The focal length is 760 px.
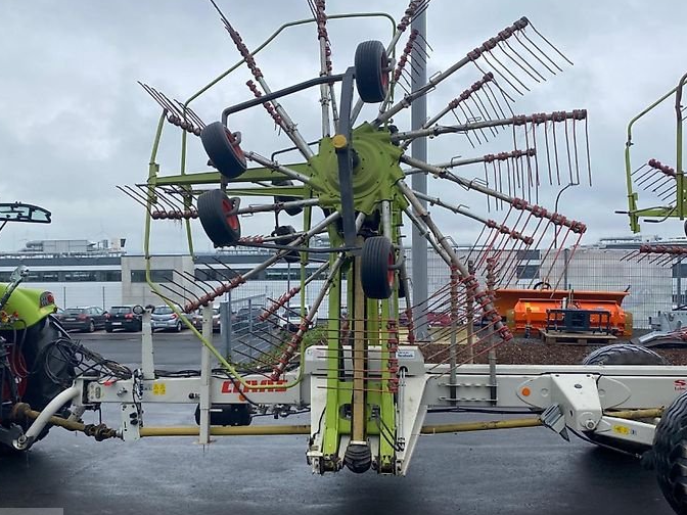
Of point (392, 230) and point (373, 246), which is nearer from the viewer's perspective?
point (373, 246)

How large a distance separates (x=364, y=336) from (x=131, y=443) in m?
3.72

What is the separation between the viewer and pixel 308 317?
527 centimetres

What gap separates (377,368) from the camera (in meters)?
5.27

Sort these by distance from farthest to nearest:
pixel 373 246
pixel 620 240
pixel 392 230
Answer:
pixel 620 240 > pixel 392 230 > pixel 373 246

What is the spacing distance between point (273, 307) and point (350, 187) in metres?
1.27

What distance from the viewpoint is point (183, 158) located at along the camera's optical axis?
5.75 m

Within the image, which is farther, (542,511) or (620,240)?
(620,240)

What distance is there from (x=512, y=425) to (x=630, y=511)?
1.02 m

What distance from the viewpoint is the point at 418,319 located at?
18.0 ft

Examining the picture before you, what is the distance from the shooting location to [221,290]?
5.28 meters

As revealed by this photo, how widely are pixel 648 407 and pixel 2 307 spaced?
17.1 ft

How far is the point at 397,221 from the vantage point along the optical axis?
5.54 meters

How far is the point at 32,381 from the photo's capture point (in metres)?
6.98

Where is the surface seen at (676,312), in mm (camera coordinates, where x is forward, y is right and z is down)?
(15318, 6726, 1106)

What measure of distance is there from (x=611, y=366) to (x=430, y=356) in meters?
1.43

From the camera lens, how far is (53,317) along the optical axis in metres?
7.55

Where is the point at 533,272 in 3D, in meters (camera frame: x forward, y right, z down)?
(5.70, 1.42, 0.11)

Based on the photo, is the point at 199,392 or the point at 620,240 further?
the point at 620,240

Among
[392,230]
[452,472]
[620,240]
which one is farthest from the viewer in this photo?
[620,240]

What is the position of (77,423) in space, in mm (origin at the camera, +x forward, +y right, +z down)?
(6017, -2118, 1321)

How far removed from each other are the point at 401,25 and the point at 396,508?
352 cm

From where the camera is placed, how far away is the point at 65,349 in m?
7.01
